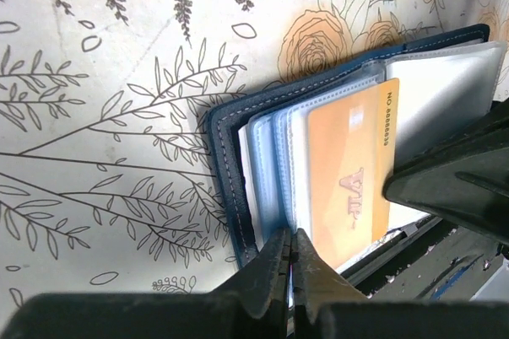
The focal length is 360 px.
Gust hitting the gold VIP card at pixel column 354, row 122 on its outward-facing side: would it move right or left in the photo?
left
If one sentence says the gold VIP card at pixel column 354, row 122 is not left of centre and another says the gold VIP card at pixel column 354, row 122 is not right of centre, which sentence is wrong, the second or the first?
the second
